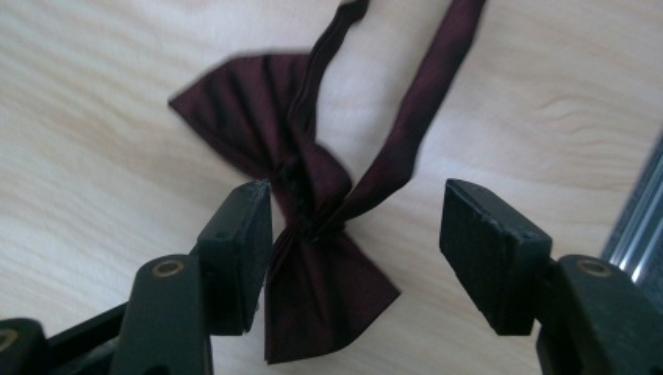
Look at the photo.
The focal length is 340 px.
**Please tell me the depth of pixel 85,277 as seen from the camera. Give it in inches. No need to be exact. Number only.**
6

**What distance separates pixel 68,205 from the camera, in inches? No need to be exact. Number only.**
6

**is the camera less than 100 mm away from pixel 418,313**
no

